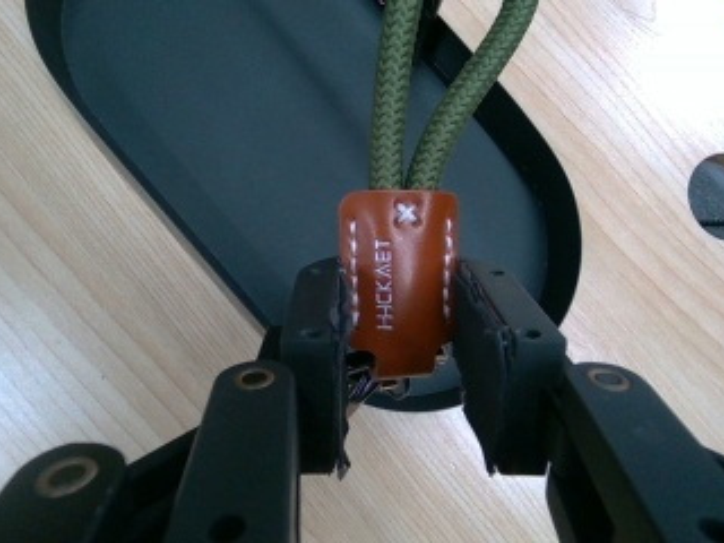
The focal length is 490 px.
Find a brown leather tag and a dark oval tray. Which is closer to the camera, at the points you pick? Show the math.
Brown leather tag: at (397, 222), depth ~ 9.4 cm
Dark oval tray: at (218, 87), depth ~ 24.5 cm
Compare the depths: 9.4 < 24.5
Closer to the camera: brown leather tag
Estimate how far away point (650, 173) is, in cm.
26.4
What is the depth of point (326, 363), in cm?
7.4
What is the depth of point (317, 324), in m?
0.077
